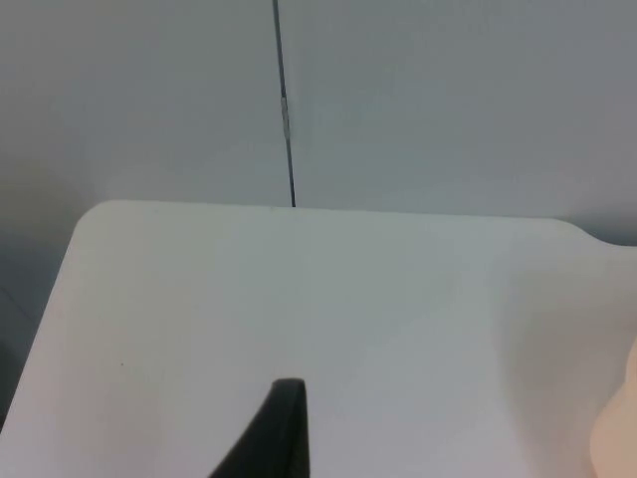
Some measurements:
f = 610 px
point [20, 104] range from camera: 52 cm
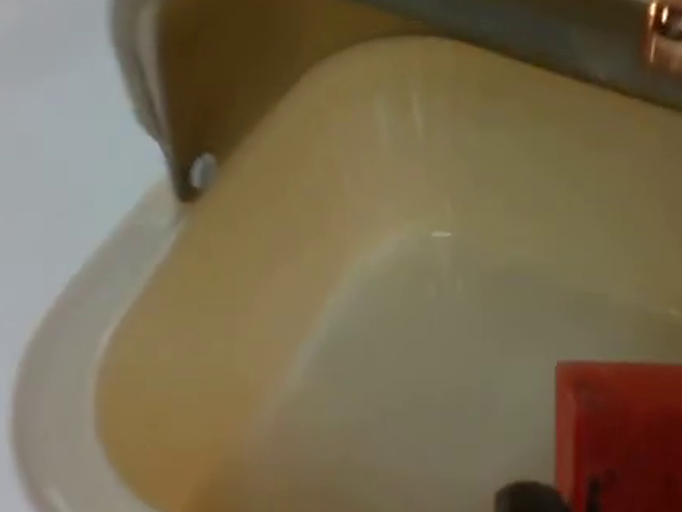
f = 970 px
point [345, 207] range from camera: 44 cm
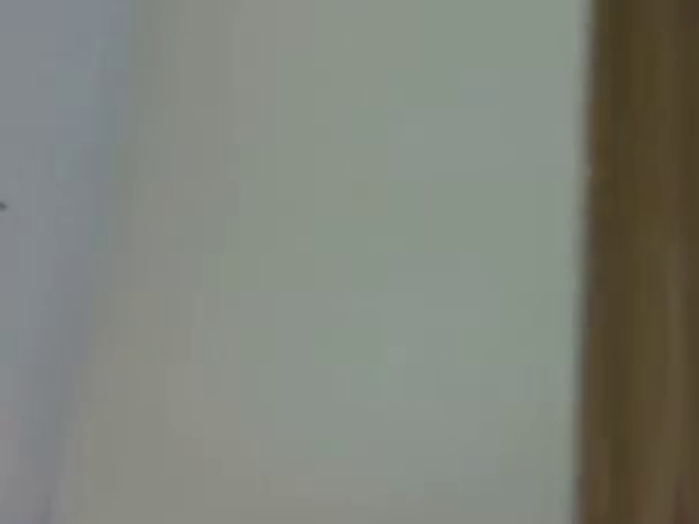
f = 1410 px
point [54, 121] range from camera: 47 cm
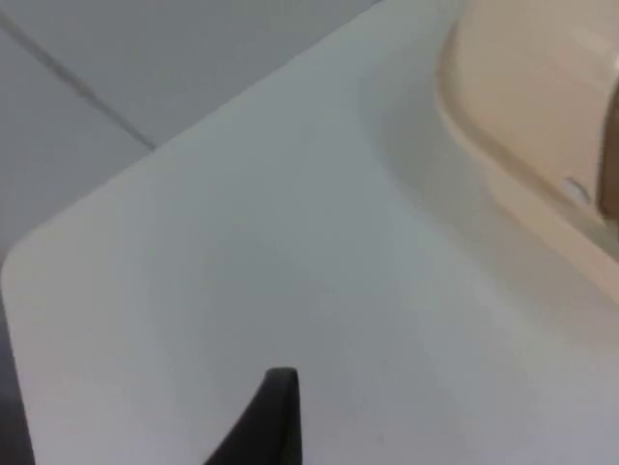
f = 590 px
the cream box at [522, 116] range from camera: 30 cm
